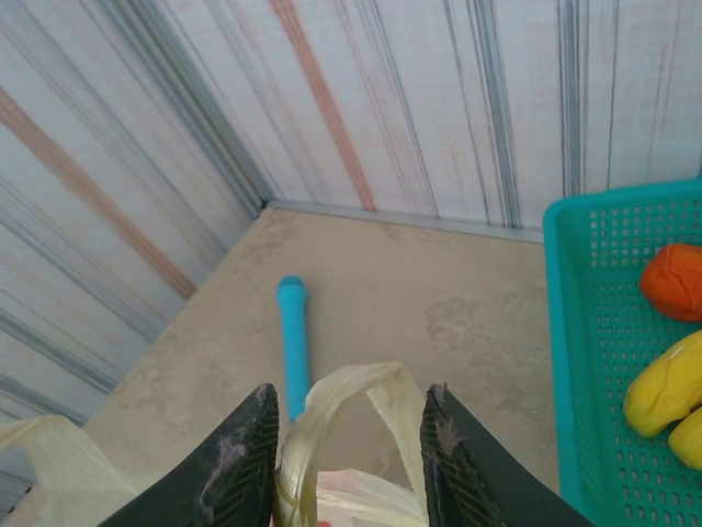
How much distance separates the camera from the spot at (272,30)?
Around 61.6 centimeters.
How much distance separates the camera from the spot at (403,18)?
Around 50.4 centimeters.
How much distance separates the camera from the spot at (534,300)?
Around 54.3 centimeters.
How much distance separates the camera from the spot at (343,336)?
Around 61.8 centimeters.
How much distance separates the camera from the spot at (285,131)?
Around 77.6 centimeters.
